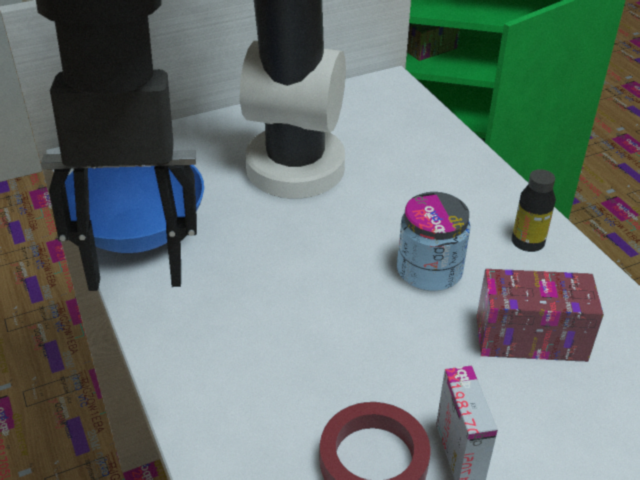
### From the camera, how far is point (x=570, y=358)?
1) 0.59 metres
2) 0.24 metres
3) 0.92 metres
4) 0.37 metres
3)

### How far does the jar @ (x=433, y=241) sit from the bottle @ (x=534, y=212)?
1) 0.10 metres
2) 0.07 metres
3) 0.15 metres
3)

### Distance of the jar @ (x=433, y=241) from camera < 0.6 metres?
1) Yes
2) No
2)

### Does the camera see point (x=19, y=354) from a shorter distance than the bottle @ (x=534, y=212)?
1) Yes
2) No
2)

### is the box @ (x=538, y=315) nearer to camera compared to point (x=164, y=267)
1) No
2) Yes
2)

